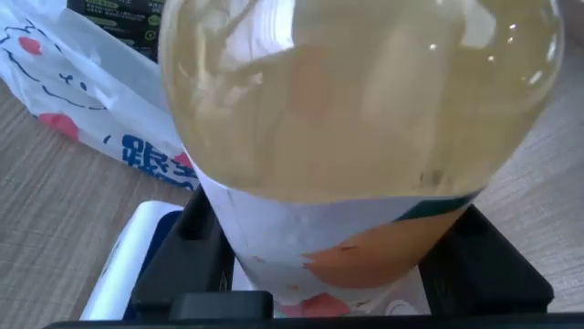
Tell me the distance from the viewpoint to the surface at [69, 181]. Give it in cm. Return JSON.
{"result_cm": 17.0}
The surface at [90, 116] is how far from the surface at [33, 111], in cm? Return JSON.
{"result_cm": 3.1}
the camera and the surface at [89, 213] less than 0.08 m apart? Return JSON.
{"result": false}
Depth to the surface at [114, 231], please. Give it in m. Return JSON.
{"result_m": 0.170}
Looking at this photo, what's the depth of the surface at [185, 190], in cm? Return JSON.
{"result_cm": 21.7}
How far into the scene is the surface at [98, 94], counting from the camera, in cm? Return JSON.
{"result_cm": 18.9}
